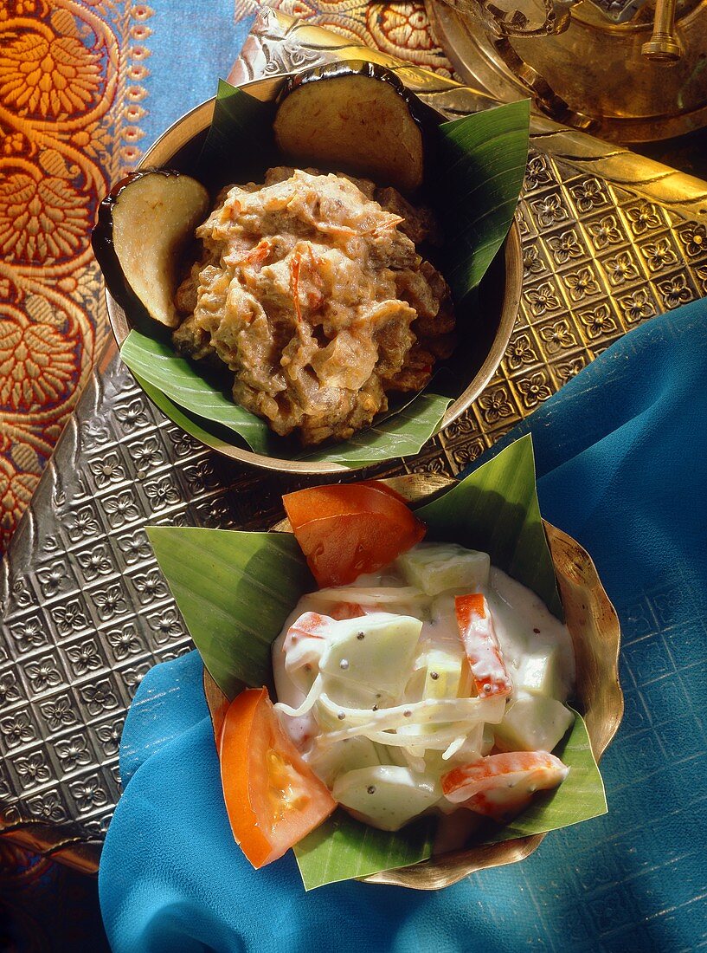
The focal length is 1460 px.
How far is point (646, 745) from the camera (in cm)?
56.6
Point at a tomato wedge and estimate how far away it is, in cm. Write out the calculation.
Pixel: (266, 781)
Edges: (244, 692), (284, 852)
Size in the image = √((284 - 244)² + (852 - 692)²) = 165 px
Physical size ≈ 5.8 cm
Depth = focal length · physical size / size in the image = 1460 · 5.8 / 165 = 51.3 cm
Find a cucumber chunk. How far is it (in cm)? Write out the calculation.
Pixel: (445, 568)
Edges: (397, 564), (488, 571)
Size in the image = √((488 - 397)² + (571 - 564)²) = 91 px
Physical size ≈ 3.4 cm
Depth = focal length · physical size / size in the image = 1460 · 3.4 / 91 = 54.5 cm
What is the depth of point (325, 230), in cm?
52.9
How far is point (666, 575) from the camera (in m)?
0.570
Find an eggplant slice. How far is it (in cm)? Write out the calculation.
Pixel: (147, 238)
Edges: (132, 303), (161, 170)
Size in the image = √((161 - 132)² + (303 - 170)²) = 136 px
Physical size ≈ 5.1 cm
Depth = focal length · physical size / size in the image = 1460 · 5.1 / 136 = 54.7 cm
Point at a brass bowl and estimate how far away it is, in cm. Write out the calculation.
Pixel: (497, 311)
Edges: (140, 168), (491, 373)
Size in the image = √((491 - 140)² + (373 - 168)²) = 406 px
Physical size ≈ 15.3 cm
Depth = focal length · physical size / size in the image = 1460 · 15.3 / 406 = 55.0 cm
